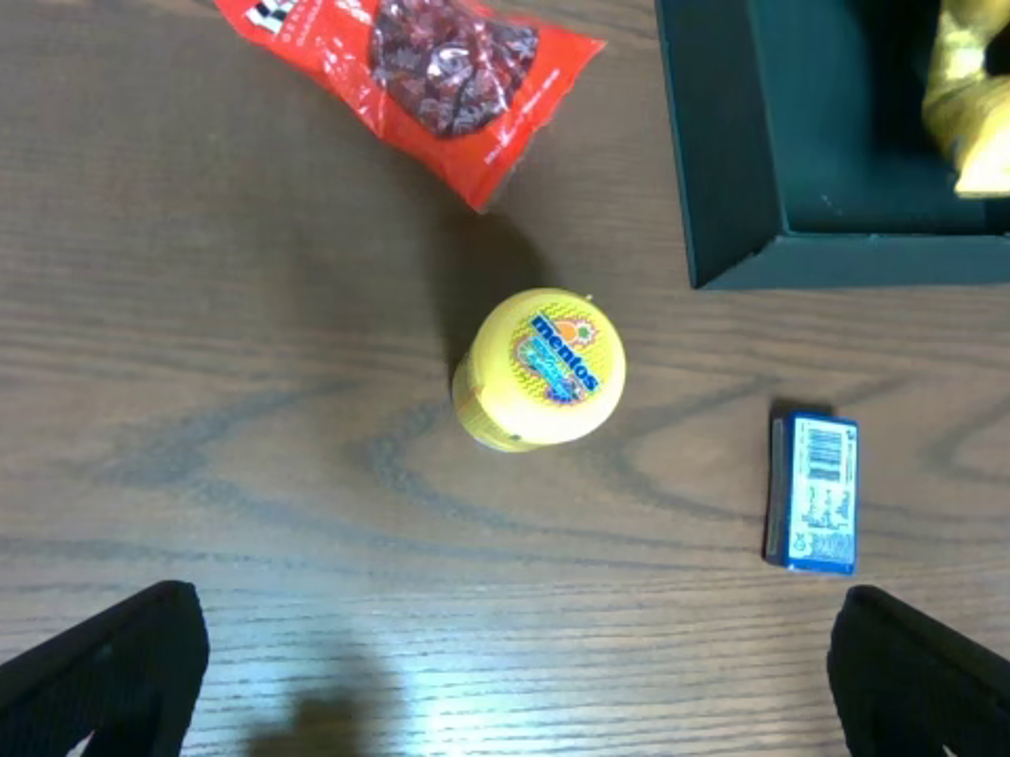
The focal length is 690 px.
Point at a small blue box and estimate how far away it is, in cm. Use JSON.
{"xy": [813, 440], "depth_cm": 33.5}
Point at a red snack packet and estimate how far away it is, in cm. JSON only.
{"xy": [453, 76], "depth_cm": 31.9}
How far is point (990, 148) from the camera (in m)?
0.306
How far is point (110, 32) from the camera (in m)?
0.320
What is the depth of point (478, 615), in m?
0.312
